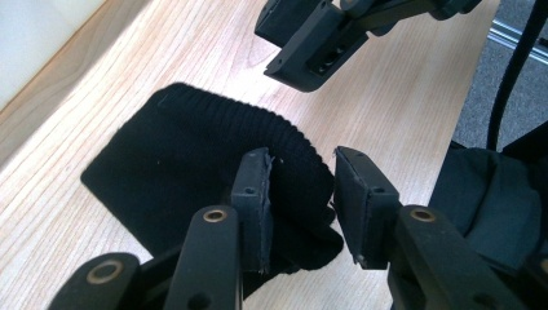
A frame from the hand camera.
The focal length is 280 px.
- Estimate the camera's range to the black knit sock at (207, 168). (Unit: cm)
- ~9.8 centimeters
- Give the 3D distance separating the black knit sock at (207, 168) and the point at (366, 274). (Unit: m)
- ~0.107 meters
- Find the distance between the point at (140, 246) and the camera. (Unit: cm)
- ~14.7 centimeters
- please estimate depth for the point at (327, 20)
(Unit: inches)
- ~4.1 inches
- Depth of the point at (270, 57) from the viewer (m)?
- ~0.184 meters
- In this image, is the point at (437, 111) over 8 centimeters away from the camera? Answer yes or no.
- yes
